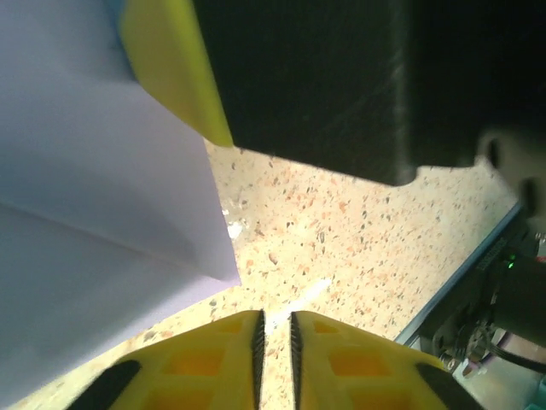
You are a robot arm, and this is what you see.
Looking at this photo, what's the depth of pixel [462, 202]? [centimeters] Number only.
22.5
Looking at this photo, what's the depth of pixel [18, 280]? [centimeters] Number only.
8.0
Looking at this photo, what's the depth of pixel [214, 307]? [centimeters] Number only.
11.7
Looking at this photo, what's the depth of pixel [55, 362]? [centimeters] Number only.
8.9
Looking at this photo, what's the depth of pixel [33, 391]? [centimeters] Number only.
8.7
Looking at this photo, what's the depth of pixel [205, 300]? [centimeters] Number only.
11.4
